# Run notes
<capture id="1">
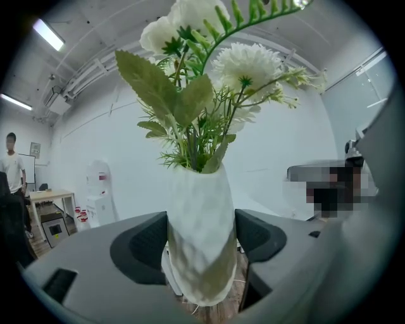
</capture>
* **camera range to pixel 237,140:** 1.24 m
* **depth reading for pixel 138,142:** 1.24 m
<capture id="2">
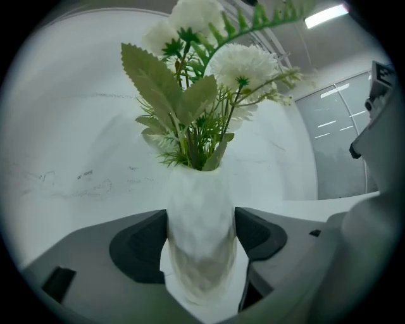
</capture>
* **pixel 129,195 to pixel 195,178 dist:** 0.11 m
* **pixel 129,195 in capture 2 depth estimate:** 0.11 m
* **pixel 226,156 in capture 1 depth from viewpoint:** 1.22 m
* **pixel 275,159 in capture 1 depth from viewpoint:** 1.22 m
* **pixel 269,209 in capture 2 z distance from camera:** 0.30 m
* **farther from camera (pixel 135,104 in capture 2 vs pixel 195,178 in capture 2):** pixel 135,104 in capture 2
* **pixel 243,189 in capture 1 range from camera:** 1.18 m
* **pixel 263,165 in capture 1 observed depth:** 1.21 m
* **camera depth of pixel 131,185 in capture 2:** 0.12 m
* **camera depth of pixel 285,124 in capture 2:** 0.87 m
